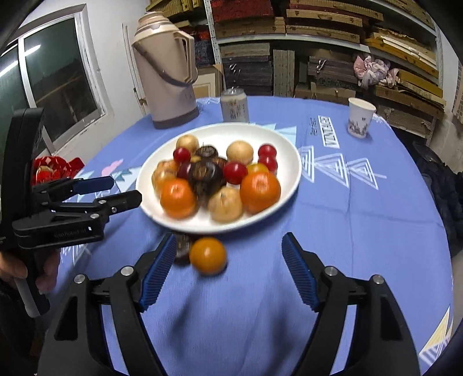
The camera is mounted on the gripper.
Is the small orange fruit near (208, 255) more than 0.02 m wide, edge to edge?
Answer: Yes
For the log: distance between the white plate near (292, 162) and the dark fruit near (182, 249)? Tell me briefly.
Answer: ~0.191 m
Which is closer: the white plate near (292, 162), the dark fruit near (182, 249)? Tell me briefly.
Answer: the dark fruit
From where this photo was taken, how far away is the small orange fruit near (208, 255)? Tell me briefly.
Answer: I'd estimate 0.162 m.
